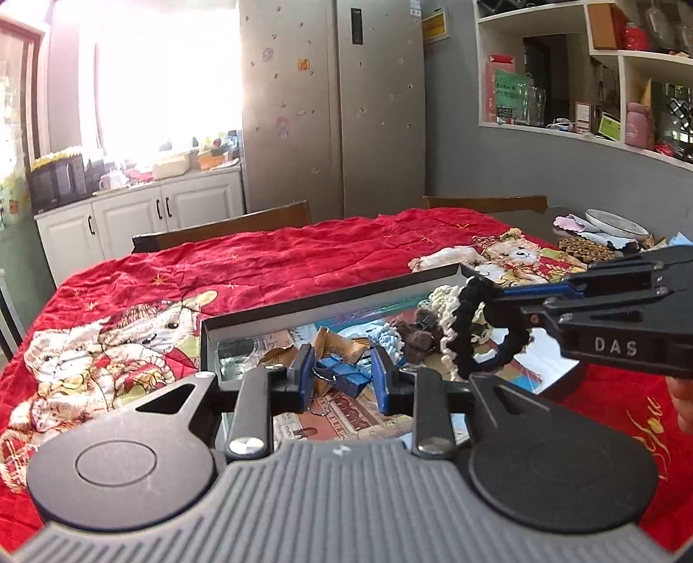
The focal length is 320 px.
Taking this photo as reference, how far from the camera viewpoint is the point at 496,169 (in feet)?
4.008

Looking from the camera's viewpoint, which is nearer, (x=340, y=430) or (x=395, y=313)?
(x=340, y=430)

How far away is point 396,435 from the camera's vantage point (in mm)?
214

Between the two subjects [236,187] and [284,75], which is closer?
[284,75]

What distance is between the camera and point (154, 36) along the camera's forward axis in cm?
144.0

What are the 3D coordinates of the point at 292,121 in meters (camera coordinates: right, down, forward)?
(-0.221, -0.673, 1.290)

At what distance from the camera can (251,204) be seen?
4.541ft

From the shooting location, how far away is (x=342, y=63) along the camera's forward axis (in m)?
1.242

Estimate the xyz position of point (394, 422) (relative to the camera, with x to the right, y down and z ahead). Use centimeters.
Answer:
(4.0, 11.3, 22.6)

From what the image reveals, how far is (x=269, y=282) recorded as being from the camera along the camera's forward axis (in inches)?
17.83

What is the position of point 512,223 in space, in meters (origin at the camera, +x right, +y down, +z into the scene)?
(0.431, -0.132, 0.731)

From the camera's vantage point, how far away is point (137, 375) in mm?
267

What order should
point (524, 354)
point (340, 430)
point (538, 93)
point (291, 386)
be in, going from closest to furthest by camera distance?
point (291, 386)
point (340, 430)
point (524, 354)
point (538, 93)

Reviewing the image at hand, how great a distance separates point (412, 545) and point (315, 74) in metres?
1.520

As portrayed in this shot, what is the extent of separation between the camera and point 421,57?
133.8 centimetres

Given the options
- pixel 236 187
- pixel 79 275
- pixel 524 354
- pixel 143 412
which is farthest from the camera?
pixel 236 187

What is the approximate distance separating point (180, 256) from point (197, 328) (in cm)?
24.4

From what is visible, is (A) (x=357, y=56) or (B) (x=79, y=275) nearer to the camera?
(B) (x=79, y=275)

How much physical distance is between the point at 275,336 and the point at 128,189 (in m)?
1.654

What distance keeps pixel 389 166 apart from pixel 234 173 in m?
0.829

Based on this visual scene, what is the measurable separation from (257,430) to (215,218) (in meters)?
1.779

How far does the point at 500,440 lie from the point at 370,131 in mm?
1549

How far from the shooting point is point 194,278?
45.9cm
